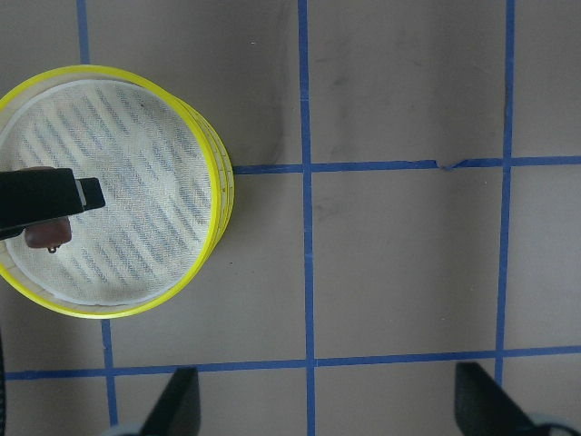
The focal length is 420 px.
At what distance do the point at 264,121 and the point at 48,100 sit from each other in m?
0.215

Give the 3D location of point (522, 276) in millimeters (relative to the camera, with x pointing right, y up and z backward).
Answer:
(283, -72, -519)

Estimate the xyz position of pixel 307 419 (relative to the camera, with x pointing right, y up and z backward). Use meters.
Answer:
(0.019, -0.253, -0.531)

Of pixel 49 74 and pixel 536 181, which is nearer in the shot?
pixel 49 74

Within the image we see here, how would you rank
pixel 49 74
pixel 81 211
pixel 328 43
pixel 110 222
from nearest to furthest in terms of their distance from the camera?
pixel 81 211 < pixel 49 74 < pixel 110 222 < pixel 328 43

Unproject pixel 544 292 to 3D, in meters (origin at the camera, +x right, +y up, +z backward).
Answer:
(0.313, -0.093, -0.523)

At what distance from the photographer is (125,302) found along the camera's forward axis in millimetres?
416

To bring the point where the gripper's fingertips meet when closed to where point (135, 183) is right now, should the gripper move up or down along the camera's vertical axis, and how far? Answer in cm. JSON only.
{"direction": "up", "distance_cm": 9.1}

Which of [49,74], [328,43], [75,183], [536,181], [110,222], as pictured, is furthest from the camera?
[536,181]

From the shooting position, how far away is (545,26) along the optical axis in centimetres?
48.2

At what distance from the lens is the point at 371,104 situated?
0.485m

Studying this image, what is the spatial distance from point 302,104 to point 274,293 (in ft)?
0.737

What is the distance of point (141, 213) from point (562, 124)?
0.487m

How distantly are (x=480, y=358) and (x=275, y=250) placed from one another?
0.963 feet

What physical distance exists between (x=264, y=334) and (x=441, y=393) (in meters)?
0.238

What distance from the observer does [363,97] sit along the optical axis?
0.484m

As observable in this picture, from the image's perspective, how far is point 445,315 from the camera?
1.712ft

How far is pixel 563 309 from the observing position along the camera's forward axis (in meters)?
0.527

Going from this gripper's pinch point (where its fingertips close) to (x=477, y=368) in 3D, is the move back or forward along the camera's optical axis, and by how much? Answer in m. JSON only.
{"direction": "back", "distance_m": 0.023}

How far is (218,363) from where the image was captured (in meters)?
0.518

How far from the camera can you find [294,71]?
477 mm

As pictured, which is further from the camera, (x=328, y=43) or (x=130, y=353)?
(x=130, y=353)

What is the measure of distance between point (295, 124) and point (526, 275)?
337 mm

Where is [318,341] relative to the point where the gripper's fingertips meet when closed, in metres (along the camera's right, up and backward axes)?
(0.020, -0.093, -0.359)

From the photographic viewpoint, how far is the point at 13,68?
464 mm

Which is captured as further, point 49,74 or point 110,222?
point 110,222

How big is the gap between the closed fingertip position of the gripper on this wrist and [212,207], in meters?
0.235
